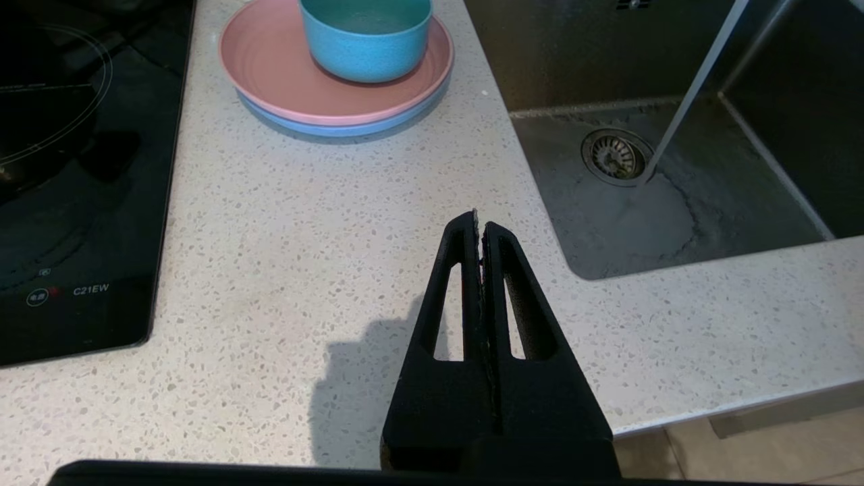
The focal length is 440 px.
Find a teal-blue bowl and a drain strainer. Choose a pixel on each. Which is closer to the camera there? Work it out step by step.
Teal-blue bowl: pixel (376, 49), depth ≈ 33.2 cm
Drain strainer: pixel (616, 152), depth ≈ 65.7 cm
Compare the depths: 33.2 < 65.7
Answer: teal-blue bowl
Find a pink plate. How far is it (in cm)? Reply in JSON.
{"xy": [274, 71], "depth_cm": 35.9}
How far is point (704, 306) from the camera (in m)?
0.284
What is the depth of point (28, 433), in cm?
21.9
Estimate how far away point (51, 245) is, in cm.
27.2
